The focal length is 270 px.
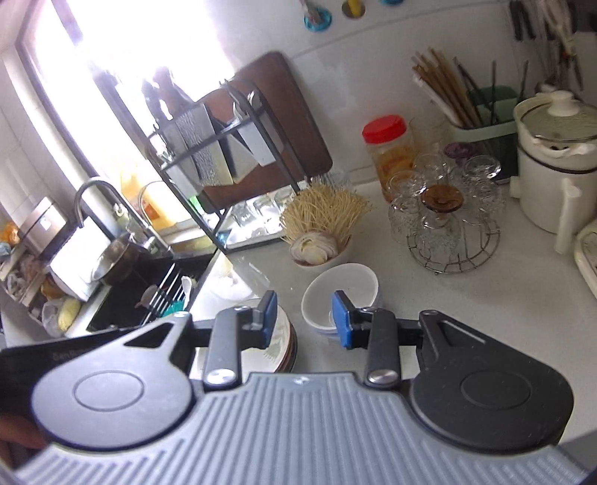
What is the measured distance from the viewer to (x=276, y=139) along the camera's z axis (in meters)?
0.536

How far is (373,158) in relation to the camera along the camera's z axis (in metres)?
0.535

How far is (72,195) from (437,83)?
160.4cm

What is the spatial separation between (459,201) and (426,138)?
0.225 meters

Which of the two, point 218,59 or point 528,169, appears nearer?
point 528,169

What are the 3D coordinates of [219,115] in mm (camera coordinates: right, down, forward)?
(-164, -227, 500)

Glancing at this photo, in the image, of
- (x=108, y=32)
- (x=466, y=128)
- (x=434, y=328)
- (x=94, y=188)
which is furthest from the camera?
(x=94, y=188)

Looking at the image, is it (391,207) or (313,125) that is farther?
(313,125)

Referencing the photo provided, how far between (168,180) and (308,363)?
1.628ft

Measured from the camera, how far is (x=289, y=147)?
563mm

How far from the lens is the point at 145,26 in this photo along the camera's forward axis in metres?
0.548

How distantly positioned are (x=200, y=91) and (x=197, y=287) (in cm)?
48.3

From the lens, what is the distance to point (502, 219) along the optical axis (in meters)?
0.398

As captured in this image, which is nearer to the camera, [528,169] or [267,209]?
[528,169]

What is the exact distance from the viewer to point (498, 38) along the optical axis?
341 millimetres

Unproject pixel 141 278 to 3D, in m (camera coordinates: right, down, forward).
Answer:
(-0.760, 0.232, 1.139)

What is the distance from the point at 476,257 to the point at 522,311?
4.80 inches

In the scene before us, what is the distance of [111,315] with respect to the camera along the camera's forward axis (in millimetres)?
957

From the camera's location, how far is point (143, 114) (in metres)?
0.836

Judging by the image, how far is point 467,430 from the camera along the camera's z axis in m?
0.034

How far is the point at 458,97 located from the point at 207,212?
0.689 metres

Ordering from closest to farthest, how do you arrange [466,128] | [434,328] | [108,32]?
[434,328] → [466,128] → [108,32]

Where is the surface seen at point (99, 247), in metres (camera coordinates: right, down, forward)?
(-0.982, 0.091, 1.077)
